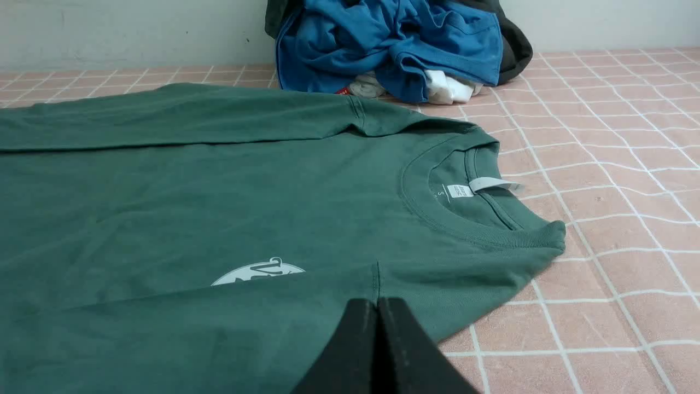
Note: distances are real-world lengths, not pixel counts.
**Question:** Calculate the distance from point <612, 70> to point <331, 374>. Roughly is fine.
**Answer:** Roughly 0.67 m

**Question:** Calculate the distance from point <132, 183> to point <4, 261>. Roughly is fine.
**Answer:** Roughly 0.12 m

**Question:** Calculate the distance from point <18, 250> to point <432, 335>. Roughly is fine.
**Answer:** Roughly 0.31 m

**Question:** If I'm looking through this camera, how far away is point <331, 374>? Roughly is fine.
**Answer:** Roughly 0.08 m

